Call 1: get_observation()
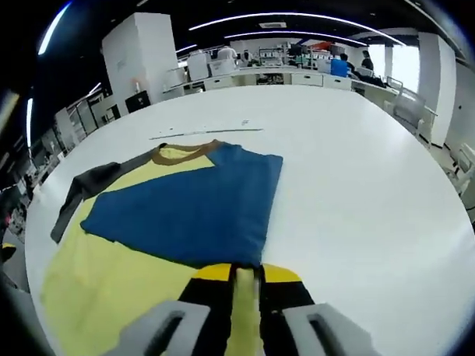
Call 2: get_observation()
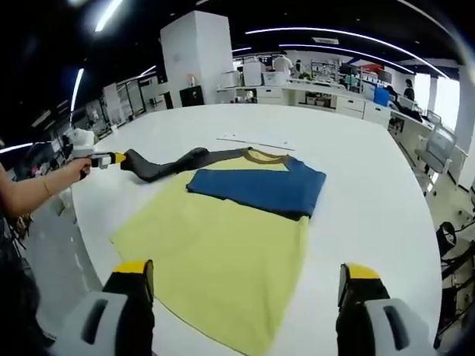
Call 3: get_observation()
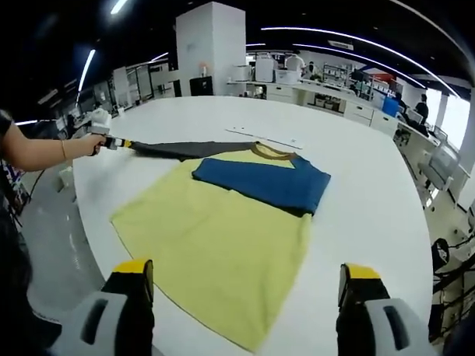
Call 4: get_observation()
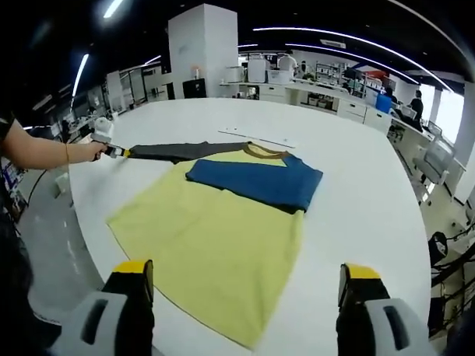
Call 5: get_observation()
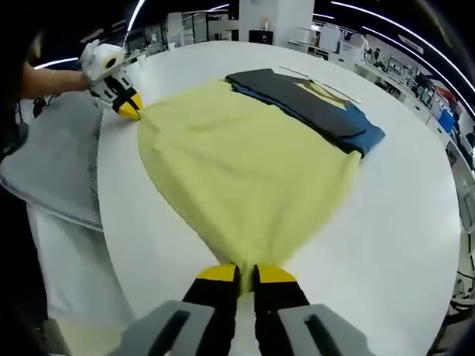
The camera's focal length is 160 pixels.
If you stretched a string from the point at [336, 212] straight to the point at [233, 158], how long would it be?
about 12.5 cm

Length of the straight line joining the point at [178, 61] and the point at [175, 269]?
about 86.3 cm

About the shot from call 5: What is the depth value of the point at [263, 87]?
about 30.6 cm

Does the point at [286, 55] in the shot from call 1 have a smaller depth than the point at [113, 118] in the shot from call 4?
no

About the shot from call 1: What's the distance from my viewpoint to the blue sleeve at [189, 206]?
about 17.3 cm

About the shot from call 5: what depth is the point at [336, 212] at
about 13.9 cm

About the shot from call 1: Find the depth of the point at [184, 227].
about 15.2 cm

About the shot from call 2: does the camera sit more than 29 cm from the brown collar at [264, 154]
yes

